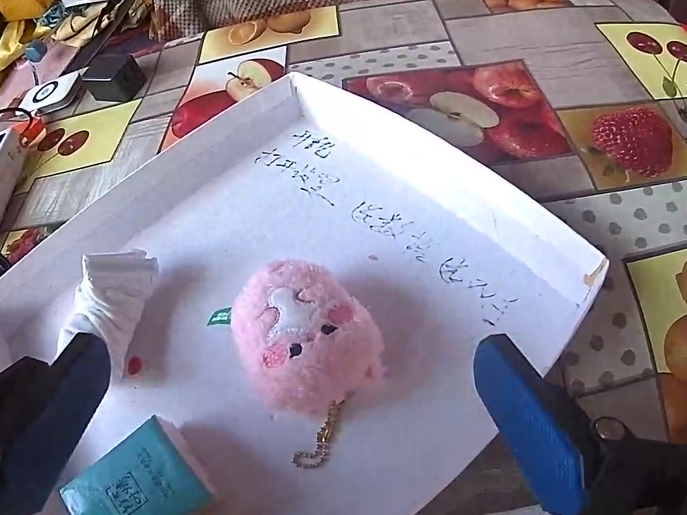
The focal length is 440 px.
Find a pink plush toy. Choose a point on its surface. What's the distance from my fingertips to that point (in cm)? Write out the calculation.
Where the fingertips would meet: at (295, 330), depth ≈ 12.9 cm
Pink plush toy: at (310, 345), depth ≈ 17.3 cm
Ahead = object depth - fingertip depth = 17.3 - 12.9 = 4.4 cm
Right of the fingertips ≈ 0.7 cm
Down from the fingertips ≈ 1.9 cm
Distance = √(ahead² + right² + down²) = √(4.4² + 0.7² + 1.9²) = 4.8 cm
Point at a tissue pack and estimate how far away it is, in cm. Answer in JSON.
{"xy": [145, 489], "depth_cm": 15.5}
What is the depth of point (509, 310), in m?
0.198
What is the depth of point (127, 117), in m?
0.418
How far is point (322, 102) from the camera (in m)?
0.302
